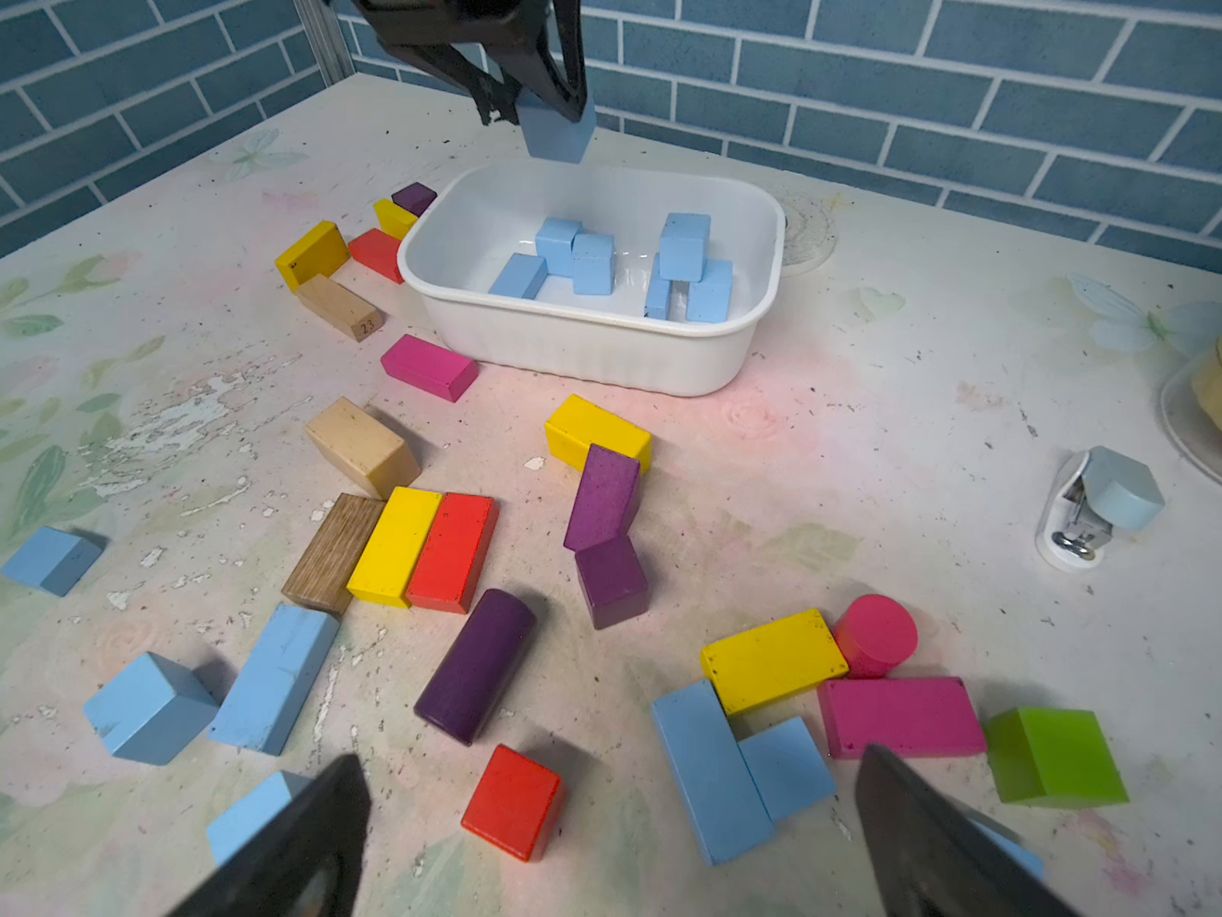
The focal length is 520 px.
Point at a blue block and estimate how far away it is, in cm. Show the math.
Position in the image: (253, 724)
Edge pixels: (244, 665), (306, 694)
Apparent span = √((306 − 244)² + (694 − 665)²) = 68 px
Real span ≈ 3.2 cm
Distance = focal length × real span ÷ apparent span = 520 × 3.2 ÷ 68 = 24.5 cm
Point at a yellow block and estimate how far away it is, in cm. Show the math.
Position in the image: (783, 657)
Edge pixels: (713, 683), (834, 640)
Apparent span = √((834 − 713)² + (683 − 640)²) = 128 px
Real span ≈ 6.0 cm
Distance = focal length × real span ÷ apparent span = 520 × 6.0 ÷ 128 = 24.4 cm
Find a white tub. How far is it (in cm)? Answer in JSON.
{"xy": [564, 332], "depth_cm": 32.1}
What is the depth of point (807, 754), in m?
0.21
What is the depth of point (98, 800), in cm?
22.8
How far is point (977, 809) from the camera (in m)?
0.21
